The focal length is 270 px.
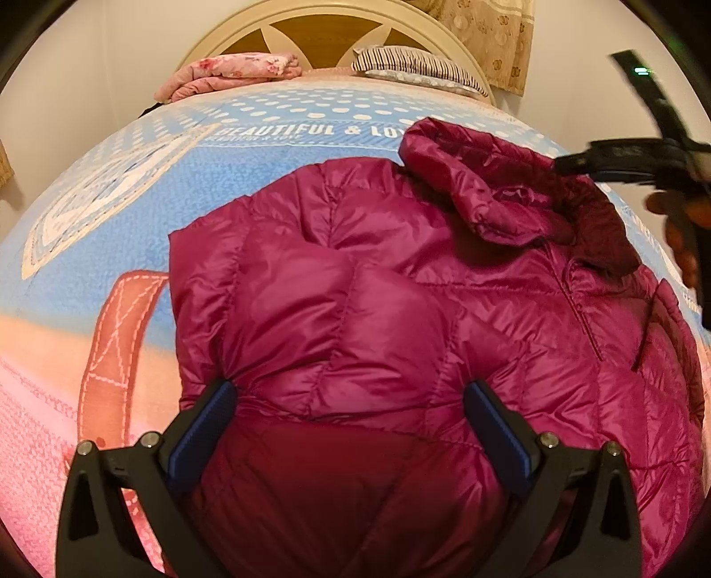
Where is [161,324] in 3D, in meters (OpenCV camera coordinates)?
(-0.098, 0.012, 0.119)

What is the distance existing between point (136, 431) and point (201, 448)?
48 mm

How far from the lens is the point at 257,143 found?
0.270 metres

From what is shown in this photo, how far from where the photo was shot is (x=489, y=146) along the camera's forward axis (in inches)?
7.12

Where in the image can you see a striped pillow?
(413, 66)

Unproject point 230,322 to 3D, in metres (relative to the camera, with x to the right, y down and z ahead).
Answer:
(-0.044, 0.007, 0.096)

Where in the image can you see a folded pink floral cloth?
(231,73)

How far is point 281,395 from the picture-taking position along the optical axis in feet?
0.305

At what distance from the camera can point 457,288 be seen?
12.6cm

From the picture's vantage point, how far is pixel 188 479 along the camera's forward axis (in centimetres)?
6.1

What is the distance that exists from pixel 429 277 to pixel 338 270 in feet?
0.159

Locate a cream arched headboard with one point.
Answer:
(329, 18)

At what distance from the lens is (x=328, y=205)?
0.476 ft

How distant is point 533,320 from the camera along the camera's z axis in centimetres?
11.3

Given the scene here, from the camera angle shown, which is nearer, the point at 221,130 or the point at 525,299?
the point at 525,299

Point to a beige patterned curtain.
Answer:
(493, 35)

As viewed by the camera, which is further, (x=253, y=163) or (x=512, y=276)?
(x=253, y=163)

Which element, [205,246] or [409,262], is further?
[409,262]

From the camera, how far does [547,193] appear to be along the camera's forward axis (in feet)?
0.682

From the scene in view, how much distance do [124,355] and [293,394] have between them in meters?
0.098

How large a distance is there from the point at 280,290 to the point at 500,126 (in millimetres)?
723
